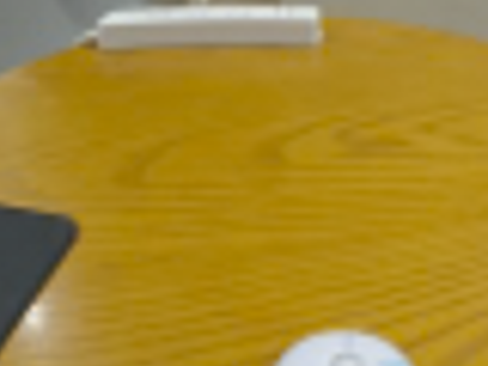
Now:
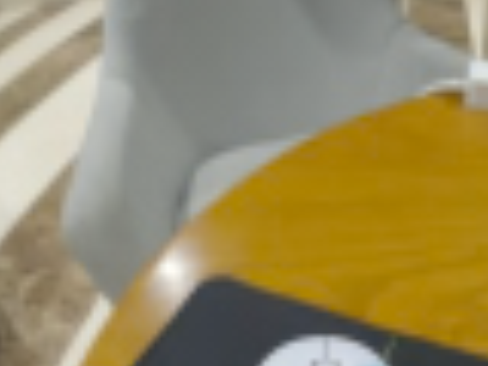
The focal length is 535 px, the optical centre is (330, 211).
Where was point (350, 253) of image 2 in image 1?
out of view
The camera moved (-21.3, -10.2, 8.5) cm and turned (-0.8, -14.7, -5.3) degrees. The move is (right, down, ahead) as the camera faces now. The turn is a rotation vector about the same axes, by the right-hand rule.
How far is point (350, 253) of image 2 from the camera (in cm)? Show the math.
Match in image 1: out of view, so can't triangulate
Depth by eye ≈ 33.2 cm
